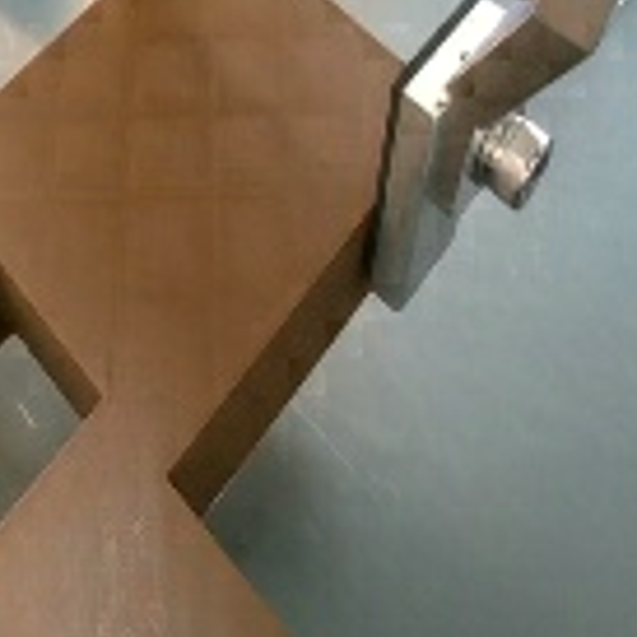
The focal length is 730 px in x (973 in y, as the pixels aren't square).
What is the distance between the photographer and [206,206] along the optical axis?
125 mm

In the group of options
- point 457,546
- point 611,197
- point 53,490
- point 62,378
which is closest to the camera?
point 53,490

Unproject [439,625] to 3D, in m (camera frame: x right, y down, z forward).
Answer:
(0.029, 0.056, 0.184)

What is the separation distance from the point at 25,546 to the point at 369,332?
0.129 metres

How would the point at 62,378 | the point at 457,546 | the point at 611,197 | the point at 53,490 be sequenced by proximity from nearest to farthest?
the point at 53,490 → the point at 62,378 → the point at 457,546 → the point at 611,197

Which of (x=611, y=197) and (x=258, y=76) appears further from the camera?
(x=611, y=197)

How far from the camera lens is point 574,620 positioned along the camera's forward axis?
0.190 metres

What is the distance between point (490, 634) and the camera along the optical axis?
0.608ft

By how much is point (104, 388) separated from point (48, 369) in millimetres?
24

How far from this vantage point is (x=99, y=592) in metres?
0.098

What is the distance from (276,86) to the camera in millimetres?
137

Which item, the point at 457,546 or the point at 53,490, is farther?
the point at 457,546

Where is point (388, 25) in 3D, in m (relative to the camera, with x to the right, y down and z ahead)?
(0.025, -0.080, 0.264)

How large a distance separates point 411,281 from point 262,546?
0.244 ft

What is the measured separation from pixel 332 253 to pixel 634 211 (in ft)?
0.511

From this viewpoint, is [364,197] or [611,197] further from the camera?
[611,197]

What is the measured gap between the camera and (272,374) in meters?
0.123

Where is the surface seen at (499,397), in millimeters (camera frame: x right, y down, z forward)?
(50, 16, 211)

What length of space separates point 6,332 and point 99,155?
0.036 meters

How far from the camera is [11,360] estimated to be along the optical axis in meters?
0.195

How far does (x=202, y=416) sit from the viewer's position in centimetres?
11.1

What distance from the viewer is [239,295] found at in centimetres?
11.9

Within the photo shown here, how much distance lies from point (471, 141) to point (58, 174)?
70 mm
